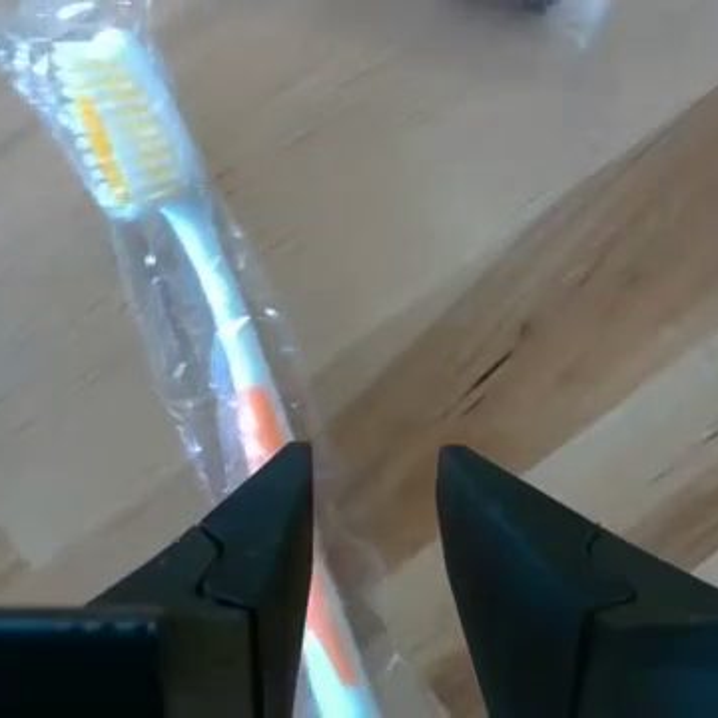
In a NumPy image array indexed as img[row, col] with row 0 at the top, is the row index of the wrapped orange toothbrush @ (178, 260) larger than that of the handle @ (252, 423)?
no
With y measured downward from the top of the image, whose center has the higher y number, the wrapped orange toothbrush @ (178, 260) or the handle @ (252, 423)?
the handle
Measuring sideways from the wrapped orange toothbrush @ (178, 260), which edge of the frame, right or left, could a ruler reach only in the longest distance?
right
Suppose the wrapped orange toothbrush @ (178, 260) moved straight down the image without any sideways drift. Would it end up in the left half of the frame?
yes
